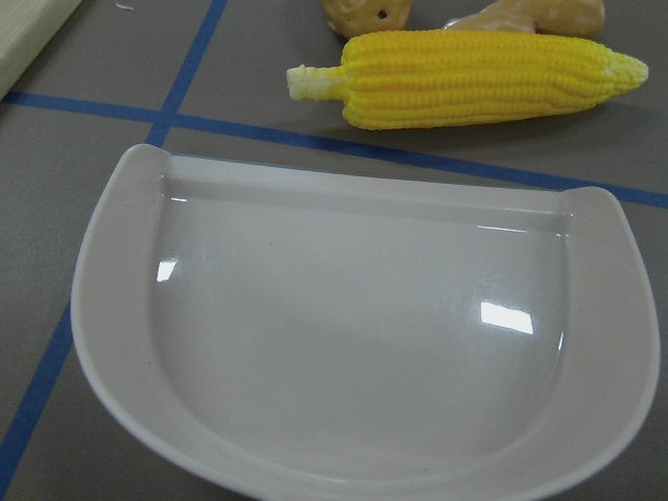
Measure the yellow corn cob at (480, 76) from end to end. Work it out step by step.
Real span ≈ 20.8 cm
Edges: (288, 83), (647, 70)
Apparent span = √((647 - 288)² + (83 - 70)²) = 359 px
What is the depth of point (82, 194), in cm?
25.4
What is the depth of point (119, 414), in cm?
14.0
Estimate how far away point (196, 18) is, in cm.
32.8
